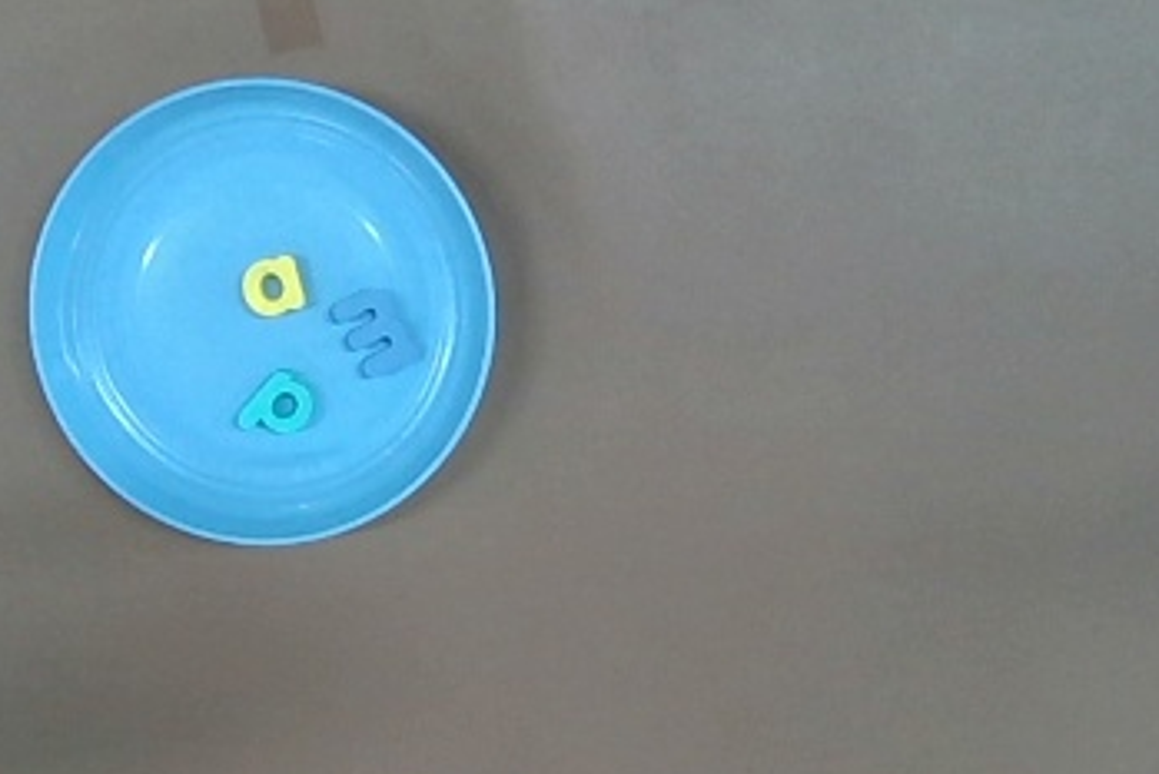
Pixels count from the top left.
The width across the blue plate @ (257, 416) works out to 196 millimeters.
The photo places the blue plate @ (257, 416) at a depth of 567 millimeters.
